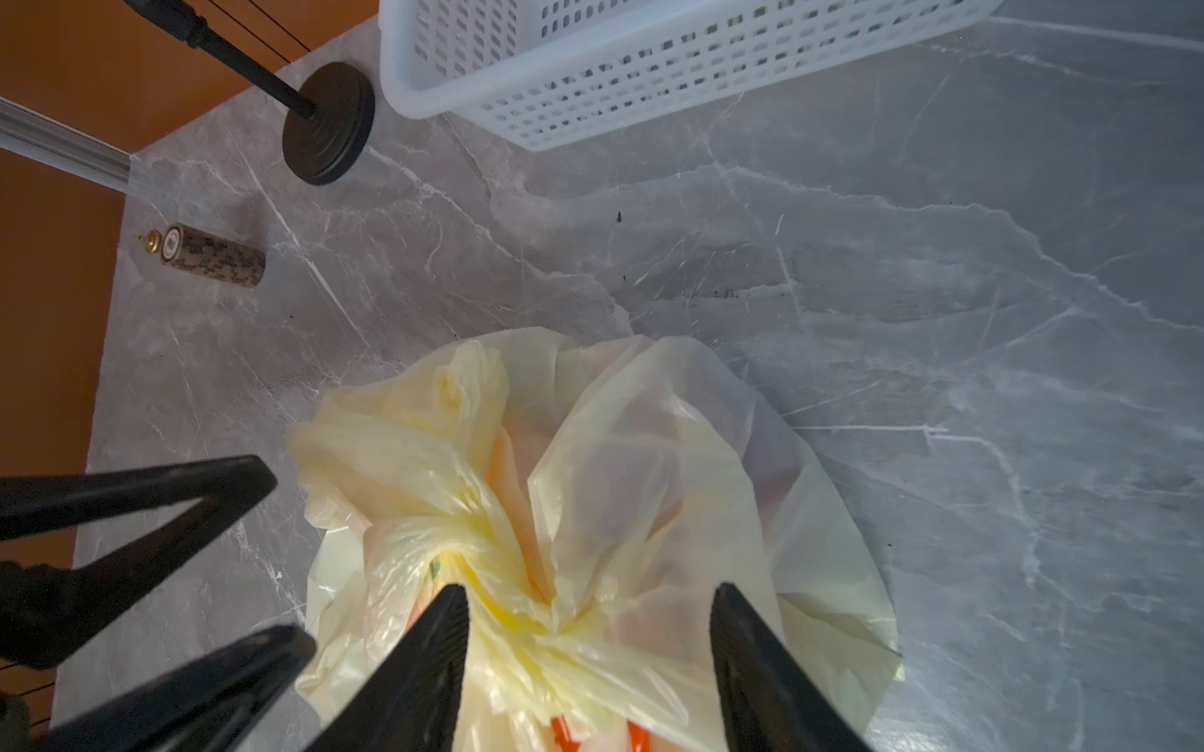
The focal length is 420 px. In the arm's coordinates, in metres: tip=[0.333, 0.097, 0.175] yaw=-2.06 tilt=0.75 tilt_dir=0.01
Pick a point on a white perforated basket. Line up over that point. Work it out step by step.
White perforated basket: at (554, 71)
Where the gripper would land: (699, 505)
Error right in the picture ≈ -0.040 m
Error up in the picture ≈ 0.194 m
Picture right, in the arm's axes = (cos(yaw), sin(yaw)) = (cos(-2.06), sin(-2.06)) = (-0.470, -0.883)
Picture up, in the arm's axes = (-sin(yaw), cos(yaw)) = (0.883, -0.470)
Move = error right × picture right + error up × picture up = -0.040 × (-0.470, -0.883) + 0.194 × (0.883, -0.470) = (0.190, -0.056) m
New position = tip + move = (0.333, 0.097) + (0.190, -0.056) = (0.523, 0.041) m
Distance to move = √(0.190² + (-0.056)²) = 0.198 m
Lined up already (within 0.02 m)? 0.198 ≥ 0.02, so no
